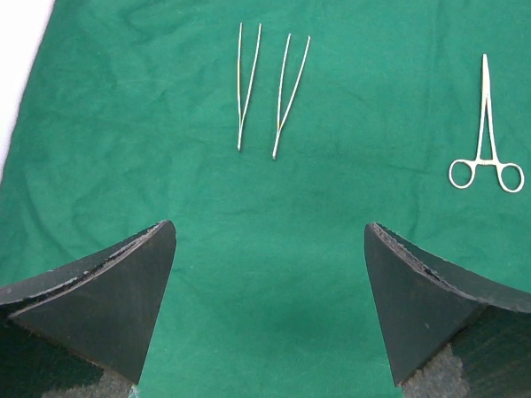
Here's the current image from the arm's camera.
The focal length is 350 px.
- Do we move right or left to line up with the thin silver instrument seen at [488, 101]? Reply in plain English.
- The side of the gripper that the thin silver instrument seen at [488, 101] is on is the right.
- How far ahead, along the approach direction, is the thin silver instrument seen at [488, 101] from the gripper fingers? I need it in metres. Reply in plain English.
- For the fingertips to be even with the thin silver instrument seen at [488, 101], the arm must advance 0.206 m.
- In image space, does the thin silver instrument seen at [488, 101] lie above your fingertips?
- Yes.
